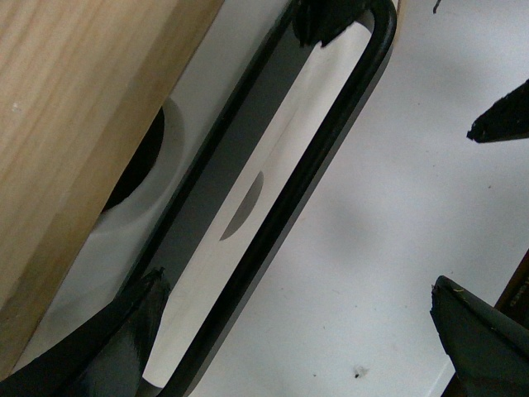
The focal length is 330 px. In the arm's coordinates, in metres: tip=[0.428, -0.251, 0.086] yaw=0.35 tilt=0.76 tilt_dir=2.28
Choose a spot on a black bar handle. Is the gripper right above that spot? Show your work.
Black bar handle: at (293, 208)
Where the gripper would land: (340, 268)
Gap right in the image ≈ 0.001 m
Gap up in the image ≈ 0.019 m
Image right, in the arm's axes = (cos(yaw), sin(yaw)) = (cos(0.35), sin(0.35)) = (0.939, 0.343)
Image up, in the arm's axes = (-sin(yaw), cos(yaw)) = (-0.343, 0.939)
Move = gap right × image right + gap up × image up = 0.001 × (0.939, 0.343) + 0.019 × (-0.343, 0.939) = (-0.006, 0.018) m
Goal = tip + move = (0.428, -0.251) + (-0.006, 0.018) = (0.422, -0.233) m
Length of the move = √((-0.006)² + 0.018²) = 0.019 m
Lined up (within 0.02 m)? 0.019 < 0.02, so yes
